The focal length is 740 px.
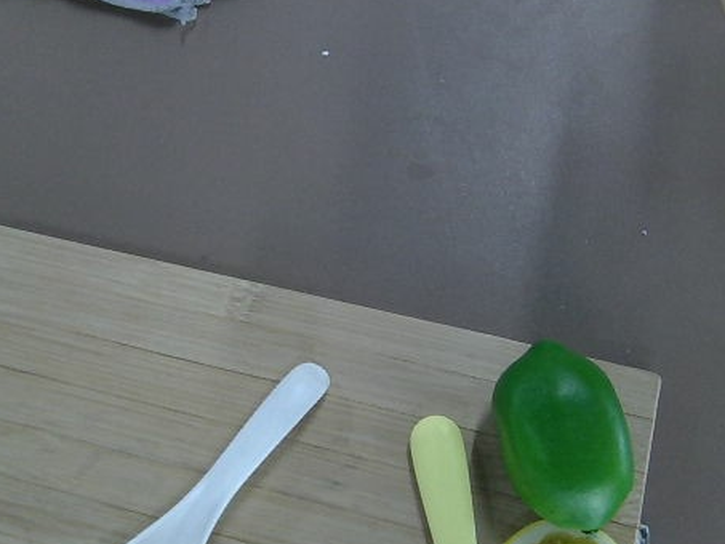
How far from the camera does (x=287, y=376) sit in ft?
1.05

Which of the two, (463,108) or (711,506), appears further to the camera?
(463,108)

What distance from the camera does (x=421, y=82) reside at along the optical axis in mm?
378

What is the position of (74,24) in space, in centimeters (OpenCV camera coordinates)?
(-15.4, -13.2, 39.9)

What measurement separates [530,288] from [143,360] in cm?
18.1

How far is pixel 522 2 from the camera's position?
1.268 ft

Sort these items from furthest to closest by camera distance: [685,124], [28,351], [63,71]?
[63,71] > [685,124] > [28,351]

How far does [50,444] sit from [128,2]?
228 mm

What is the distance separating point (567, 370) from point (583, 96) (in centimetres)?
15.8

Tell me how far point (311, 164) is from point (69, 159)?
12.3cm

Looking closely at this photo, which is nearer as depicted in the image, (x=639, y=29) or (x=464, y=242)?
(x=464, y=242)

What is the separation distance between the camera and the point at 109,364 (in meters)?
0.33

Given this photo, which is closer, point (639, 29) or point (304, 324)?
point (304, 324)

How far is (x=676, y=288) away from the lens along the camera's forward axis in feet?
1.12

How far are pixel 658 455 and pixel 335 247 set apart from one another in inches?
6.85

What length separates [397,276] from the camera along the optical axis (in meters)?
0.35

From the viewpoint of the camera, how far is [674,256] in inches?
13.61

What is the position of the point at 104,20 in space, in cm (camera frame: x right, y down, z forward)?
(-13.7, -13.5, 39.8)

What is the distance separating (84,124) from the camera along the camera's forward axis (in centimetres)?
38.3

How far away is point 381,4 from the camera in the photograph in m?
0.39

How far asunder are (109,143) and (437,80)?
17.0cm

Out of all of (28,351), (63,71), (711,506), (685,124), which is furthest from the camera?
(63,71)

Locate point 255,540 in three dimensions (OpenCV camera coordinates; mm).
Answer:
(-45, 113, 310)
